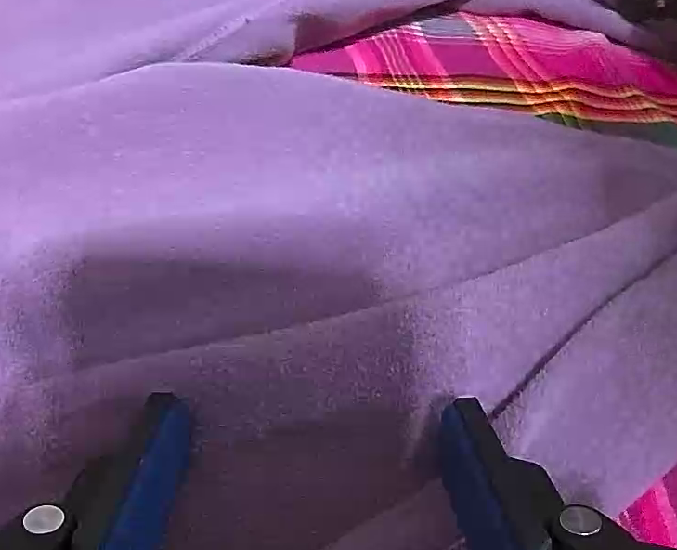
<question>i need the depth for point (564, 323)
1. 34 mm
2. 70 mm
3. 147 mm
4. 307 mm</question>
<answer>3</answer>
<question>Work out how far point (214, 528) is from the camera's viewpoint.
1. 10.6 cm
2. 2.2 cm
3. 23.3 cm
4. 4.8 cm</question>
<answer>1</answer>
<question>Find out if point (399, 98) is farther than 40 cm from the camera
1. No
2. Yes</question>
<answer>1</answer>
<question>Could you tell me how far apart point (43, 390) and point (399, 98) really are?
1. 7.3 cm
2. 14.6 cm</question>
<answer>2</answer>
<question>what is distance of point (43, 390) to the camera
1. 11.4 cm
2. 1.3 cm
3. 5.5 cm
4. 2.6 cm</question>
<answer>1</answer>
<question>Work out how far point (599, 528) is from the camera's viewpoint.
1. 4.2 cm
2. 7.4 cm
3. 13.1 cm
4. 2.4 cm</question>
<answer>2</answer>
